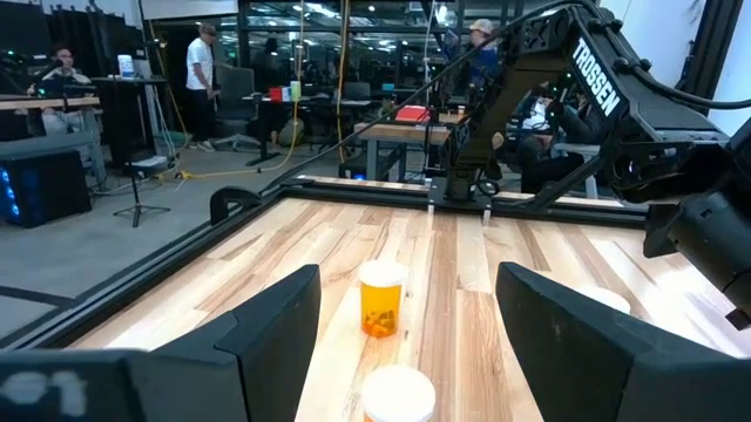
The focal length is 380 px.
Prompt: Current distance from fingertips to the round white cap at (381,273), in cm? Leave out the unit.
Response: 27.1

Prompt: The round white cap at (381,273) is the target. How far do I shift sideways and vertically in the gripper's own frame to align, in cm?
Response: 0.8 to the left / 12.8 down

